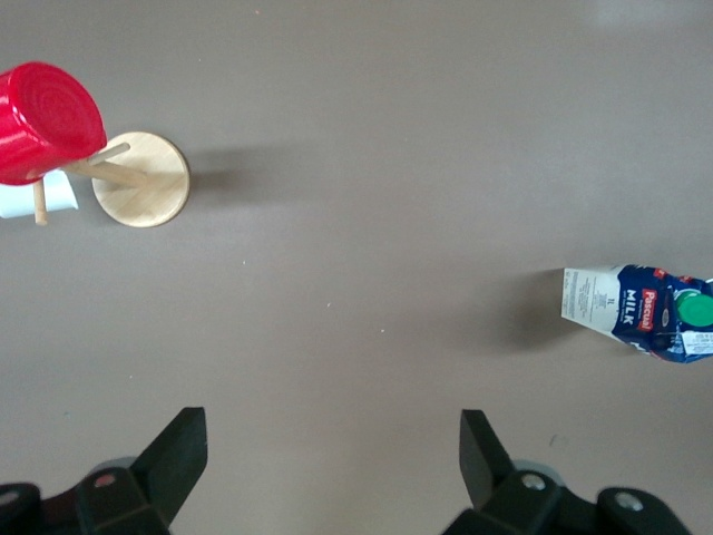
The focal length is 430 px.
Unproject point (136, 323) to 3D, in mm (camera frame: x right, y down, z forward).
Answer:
(-310, 71, 596)

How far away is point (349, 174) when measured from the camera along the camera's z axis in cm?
58.5

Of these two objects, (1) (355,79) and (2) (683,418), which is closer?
(1) (355,79)

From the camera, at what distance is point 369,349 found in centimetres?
60.9

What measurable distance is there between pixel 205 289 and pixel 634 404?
2.102 ft

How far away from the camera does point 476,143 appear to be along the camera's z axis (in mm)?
586

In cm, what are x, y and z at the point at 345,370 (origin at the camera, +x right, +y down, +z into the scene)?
(-2.0, 13.9, 61.1)

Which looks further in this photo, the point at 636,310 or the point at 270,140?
the point at 270,140

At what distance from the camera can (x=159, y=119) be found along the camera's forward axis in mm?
571

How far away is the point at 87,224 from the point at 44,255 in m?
0.074

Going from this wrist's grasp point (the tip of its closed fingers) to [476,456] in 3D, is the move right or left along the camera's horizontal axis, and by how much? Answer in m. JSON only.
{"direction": "right", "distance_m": 0.045}

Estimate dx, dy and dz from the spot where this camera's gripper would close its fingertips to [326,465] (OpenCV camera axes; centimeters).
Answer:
(-3.8, 21.8, 46.0)

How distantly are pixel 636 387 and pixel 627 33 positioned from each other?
0.495 m

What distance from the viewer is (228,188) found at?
58.2 centimetres

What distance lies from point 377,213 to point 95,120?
1.159 feet

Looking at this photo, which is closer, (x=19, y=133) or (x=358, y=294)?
(x=19, y=133)

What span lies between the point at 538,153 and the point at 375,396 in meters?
0.407

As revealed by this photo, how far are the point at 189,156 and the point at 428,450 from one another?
53.1 cm

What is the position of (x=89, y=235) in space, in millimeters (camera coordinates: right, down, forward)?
(-368, -50, 582)

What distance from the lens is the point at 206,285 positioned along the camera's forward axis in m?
0.594

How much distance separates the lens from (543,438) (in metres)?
0.630

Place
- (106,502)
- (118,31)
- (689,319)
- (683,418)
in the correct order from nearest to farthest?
1. (106,502)
2. (689,319)
3. (118,31)
4. (683,418)

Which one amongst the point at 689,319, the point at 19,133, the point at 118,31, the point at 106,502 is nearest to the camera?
the point at 106,502

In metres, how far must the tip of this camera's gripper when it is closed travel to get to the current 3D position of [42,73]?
0.299

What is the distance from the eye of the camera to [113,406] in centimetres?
60.6

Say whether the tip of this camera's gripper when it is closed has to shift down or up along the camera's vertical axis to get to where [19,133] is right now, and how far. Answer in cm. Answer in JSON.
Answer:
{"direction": "up", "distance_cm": 15.1}

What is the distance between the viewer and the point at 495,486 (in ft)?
0.374
